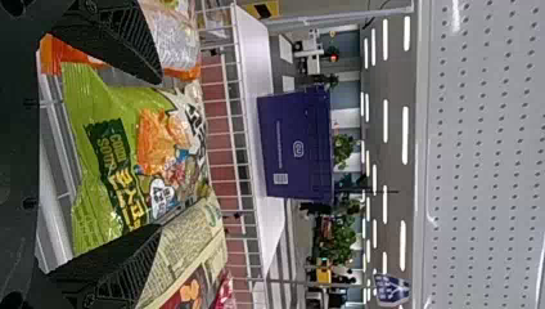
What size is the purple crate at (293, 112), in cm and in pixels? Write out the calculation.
Real size ≈ 50.2 cm
Edge pixels: (293, 92), (298, 198)
Apparent size = √((298 − 293)² + (198 − 92)²) = 106 px
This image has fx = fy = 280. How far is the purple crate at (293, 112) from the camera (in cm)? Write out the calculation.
Depth = focal length × real size ÷ apparent size = 280 × 50.2 ÷ 106 = 132.6 cm
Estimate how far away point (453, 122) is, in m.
0.382
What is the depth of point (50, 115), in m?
0.214
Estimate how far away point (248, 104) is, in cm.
117.9
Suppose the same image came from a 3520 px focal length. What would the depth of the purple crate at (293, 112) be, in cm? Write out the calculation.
Depth = focal length × real size ÷ apparent size = 3520 × 50.2 ÷ 106 = 1667.0 cm
